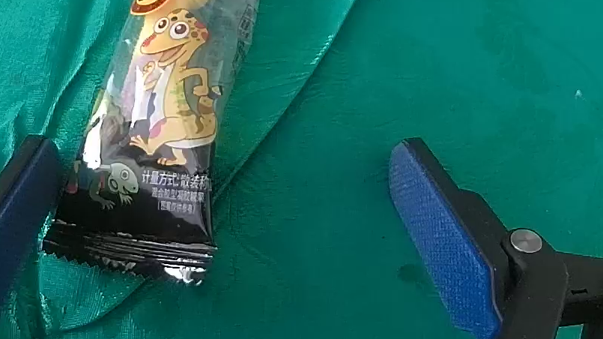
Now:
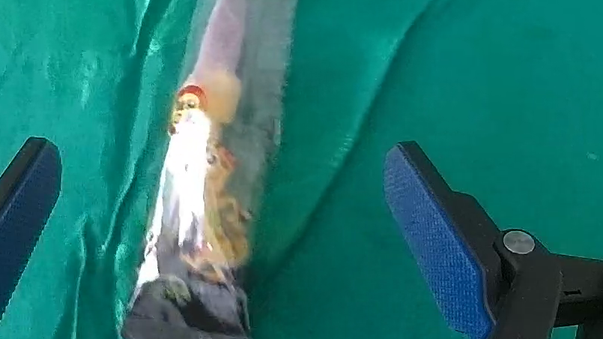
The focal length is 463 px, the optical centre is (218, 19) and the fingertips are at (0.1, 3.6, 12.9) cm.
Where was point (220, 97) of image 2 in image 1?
out of view
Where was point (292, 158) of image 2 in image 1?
[264, 54]
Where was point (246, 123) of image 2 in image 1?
[220, 5]
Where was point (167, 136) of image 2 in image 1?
[126, 23]
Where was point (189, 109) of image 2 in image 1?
out of view
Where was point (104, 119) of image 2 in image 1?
[57, 7]
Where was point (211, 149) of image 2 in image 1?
[181, 19]
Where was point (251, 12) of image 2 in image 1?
out of view
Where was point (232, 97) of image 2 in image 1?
out of view
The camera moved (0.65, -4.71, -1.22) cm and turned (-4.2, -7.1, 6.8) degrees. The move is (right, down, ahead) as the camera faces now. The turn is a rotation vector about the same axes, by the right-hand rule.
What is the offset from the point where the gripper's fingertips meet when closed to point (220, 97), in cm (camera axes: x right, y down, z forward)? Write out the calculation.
Match in image 1: out of view, so can't triangulate
Estimated depth: about 14.4 cm
Right of the camera = (x - centre x) * depth / focal length = (220 - 218) * 14.4 / 463 = 0.1 cm
Down from the camera = (y - centre y) * depth / focal length = (97 - 19) * 14.4 / 463 = 2.4 cm
Offset = (right, down, depth) - fingertips = (0.1, 2.4, 14.4) - (0.1, 3.6, 12.9) = (0.0, -1.2, 1.5) cm
Between the fingers? no
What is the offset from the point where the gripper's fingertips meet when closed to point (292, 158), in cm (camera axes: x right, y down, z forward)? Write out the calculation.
Match in image 1: (264, 54)
Lens distortion: small
With the camera's turn undone = (264, 54) rotated by (4.2, 7.1, -6.8) degrees = (325, 11)
Parallax in y = 11 - 158 = -147 px
Pixels from centre = 11 - 19 = -8 px
Depth = (focal length * move down - pixels from centre * move ahead) / parallax = (463 * (-4.71) - (-8) * (-1.22)) / (-147) = (-2180.73 - 9.76) / (-147) = -2190.49 / (-147) = 14.9 cm
Right of the camera: about 2.5 cm
Down from the camera: about 4.7 cm
Offset = (right, down, depth) - fingertips = (2.5, 4.7, 14.9) - (0.1, 3.6, 12.9) = (2.4, 1.1, 2.0) cm
Between the fingers? no
